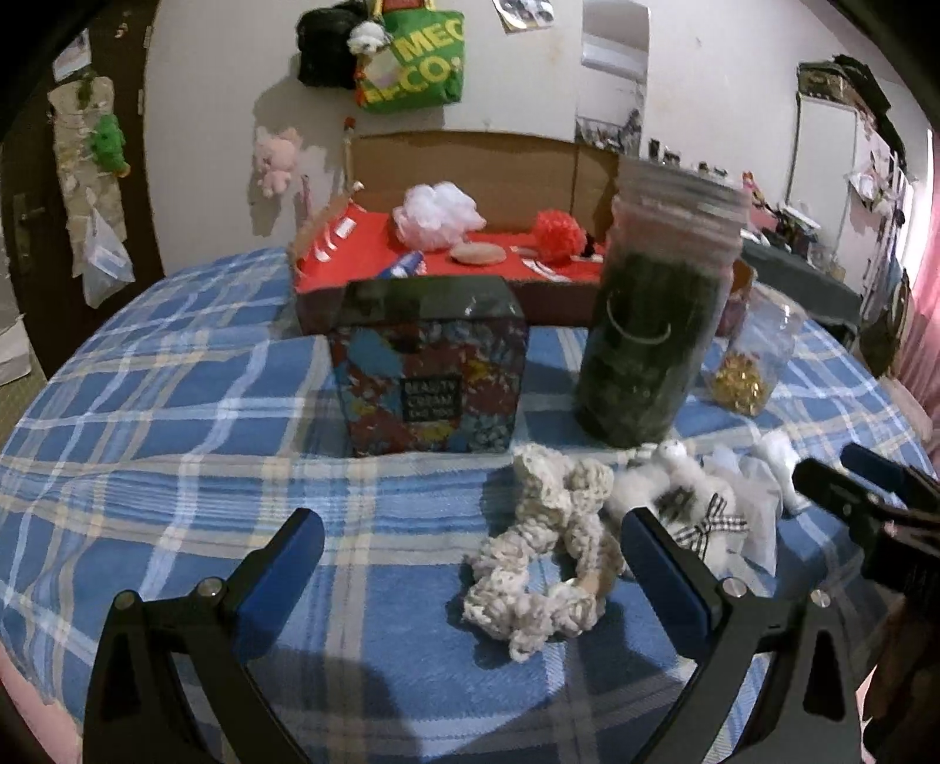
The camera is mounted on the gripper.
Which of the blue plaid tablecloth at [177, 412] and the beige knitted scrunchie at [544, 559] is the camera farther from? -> That's the blue plaid tablecloth.
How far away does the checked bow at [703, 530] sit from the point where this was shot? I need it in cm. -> I'd estimate 10.6 cm.
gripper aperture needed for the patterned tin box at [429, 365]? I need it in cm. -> 6.8 cm or so.
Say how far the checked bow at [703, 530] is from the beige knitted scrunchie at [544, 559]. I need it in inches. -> I get 2.4 in.
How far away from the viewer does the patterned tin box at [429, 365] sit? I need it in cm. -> 12.2 cm or so.
